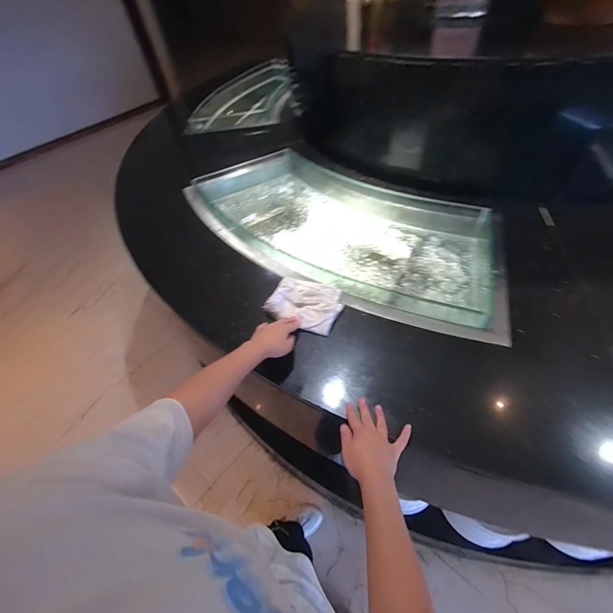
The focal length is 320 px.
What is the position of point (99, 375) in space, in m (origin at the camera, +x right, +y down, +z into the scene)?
(-1.200, 0.400, 1.849)

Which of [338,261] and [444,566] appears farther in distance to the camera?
[444,566]

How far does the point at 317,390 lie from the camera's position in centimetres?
61.9

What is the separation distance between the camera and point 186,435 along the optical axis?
15.48 inches

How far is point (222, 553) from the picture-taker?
0.921ft

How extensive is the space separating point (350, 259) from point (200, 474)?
1128mm

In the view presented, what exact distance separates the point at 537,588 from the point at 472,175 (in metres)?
1.334

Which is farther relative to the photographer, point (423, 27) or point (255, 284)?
point (423, 27)

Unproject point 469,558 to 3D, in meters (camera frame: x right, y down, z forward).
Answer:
(0.581, 0.900, 1.136)

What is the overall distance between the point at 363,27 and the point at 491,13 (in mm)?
710

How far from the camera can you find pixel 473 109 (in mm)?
889

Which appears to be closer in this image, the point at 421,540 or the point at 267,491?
the point at 421,540

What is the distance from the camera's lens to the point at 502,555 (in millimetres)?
1099

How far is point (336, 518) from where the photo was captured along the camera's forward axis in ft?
4.096

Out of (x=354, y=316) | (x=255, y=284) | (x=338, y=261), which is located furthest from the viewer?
(x=338, y=261)

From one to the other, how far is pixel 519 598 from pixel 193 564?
135.1 cm

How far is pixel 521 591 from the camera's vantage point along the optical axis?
1.049m

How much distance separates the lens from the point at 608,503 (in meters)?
0.850

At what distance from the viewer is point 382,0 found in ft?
4.717

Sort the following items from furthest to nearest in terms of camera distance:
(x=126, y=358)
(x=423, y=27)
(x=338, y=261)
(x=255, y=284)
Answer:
(x=126, y=358), (x=423, y=27), (x=338, y=261), (x=255, y=284)

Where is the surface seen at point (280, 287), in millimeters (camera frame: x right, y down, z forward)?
(-63, -44, 757)

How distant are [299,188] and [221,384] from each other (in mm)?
942

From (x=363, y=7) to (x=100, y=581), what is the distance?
213.9 centimetres
